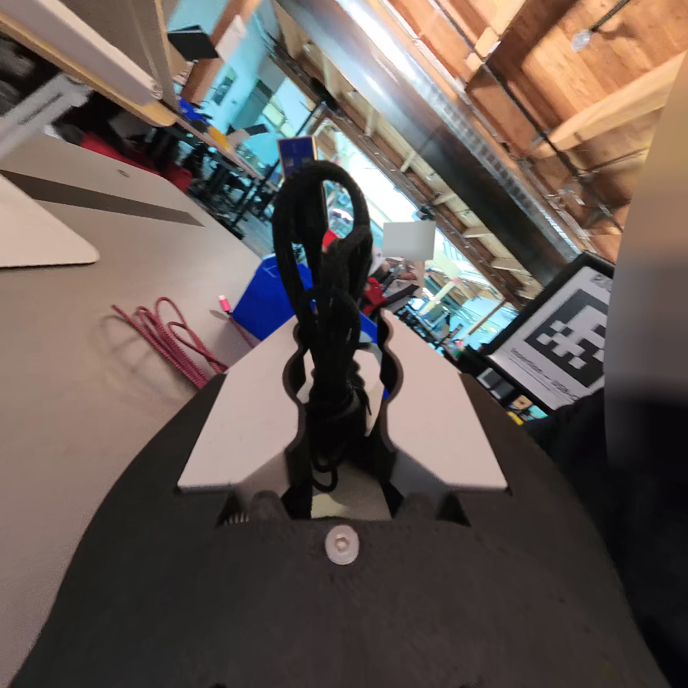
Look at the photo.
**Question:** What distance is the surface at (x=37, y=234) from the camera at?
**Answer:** ~0.28 m

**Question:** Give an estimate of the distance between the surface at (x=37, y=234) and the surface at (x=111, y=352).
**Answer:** ~0.16 m

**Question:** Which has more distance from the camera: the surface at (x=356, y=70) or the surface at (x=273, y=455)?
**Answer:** The surface at (x=356, y=70)

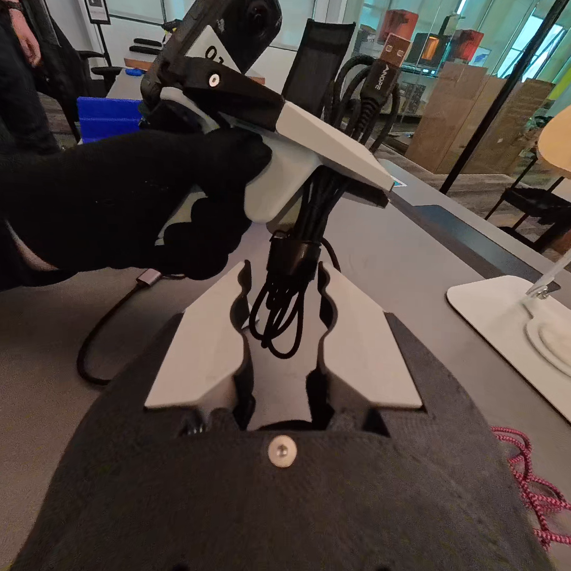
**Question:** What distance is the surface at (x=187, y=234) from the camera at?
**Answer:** ~0.16 m

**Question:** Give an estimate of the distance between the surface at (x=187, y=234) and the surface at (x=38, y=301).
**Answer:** ~0.18 m

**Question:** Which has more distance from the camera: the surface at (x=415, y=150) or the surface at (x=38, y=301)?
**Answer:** The surface at (x=415, y=150)

